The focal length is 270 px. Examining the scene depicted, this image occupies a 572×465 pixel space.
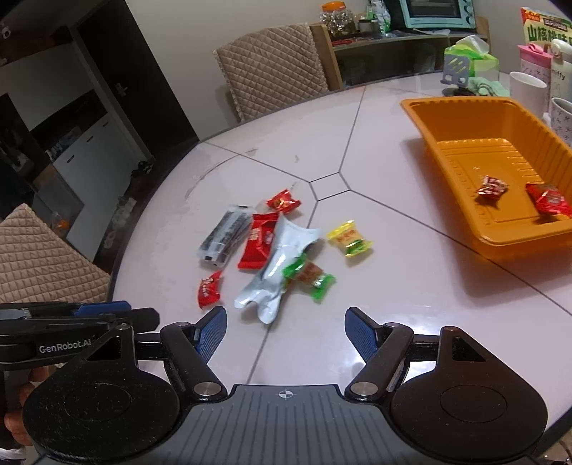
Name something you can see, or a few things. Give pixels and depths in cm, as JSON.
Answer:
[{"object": "orange tray", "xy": [464, 117], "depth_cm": 30.3}, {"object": "silver pouch", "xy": [275, 272], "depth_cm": 25.2}]

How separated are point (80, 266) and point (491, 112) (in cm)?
120.2

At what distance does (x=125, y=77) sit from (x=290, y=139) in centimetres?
293.5

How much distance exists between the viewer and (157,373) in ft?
0.779

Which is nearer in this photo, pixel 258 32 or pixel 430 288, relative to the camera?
pixel 430 288

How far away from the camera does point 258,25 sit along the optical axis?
98.5 centimetres

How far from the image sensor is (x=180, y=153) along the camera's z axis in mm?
2573

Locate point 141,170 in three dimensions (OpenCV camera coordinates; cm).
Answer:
(-163.7, -86.7, 261.6)

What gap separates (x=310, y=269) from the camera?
0.820ft

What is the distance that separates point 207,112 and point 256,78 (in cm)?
43.1

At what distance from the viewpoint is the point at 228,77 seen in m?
0.988

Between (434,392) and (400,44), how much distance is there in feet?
5.389

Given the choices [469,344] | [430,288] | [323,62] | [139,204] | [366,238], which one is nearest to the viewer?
[469,344]

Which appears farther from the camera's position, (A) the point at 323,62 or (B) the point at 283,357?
(A) the point at 323,62

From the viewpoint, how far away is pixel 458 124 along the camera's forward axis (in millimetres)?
312

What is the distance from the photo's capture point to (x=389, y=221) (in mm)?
281

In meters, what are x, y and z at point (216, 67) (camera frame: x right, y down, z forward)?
(-0.360, -0.935, 1.129)

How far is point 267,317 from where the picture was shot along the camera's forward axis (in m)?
0.238
